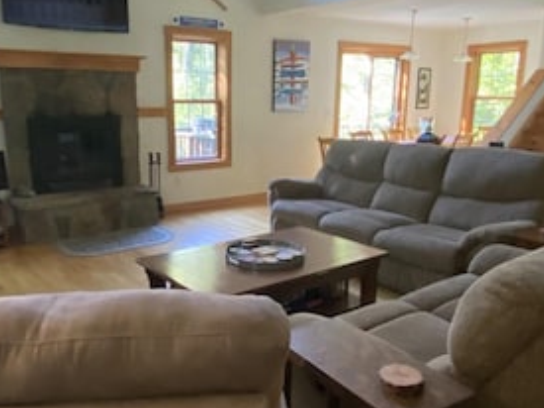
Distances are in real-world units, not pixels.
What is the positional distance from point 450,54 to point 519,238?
6.23m

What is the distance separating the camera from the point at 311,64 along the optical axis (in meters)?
6.96

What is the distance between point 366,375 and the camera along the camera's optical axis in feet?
4.10

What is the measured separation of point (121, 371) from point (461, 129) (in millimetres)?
8797

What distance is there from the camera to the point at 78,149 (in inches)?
203

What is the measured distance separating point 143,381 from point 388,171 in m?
3.86

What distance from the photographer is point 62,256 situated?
4287 mm

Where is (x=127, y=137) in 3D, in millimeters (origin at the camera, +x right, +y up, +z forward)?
(-1512, 680, 5428)

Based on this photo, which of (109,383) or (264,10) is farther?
(264,10)

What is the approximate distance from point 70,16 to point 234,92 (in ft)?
6.74

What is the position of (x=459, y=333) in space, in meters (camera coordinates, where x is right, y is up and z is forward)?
(0.42, -0.30, 1.26)

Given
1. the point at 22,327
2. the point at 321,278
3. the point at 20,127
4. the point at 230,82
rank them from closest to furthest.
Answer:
the point at 22,327
the point at 321,278
the point at 20,127
the point at 230,82

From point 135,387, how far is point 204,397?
10 centimetres

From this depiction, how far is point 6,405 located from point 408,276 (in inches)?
118

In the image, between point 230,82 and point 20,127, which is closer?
point 20,127

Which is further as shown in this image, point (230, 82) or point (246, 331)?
point (230, 82)

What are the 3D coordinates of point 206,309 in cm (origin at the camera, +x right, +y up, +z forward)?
(-10, -16, 80)

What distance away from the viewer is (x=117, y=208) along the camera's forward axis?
5086 millimetres

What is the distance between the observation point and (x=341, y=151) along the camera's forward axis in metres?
4.81

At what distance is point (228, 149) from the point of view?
6.36 m

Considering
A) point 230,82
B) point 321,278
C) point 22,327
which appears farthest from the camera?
point 230,82

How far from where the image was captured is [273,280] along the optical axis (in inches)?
97.1

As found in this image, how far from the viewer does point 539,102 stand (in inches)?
229
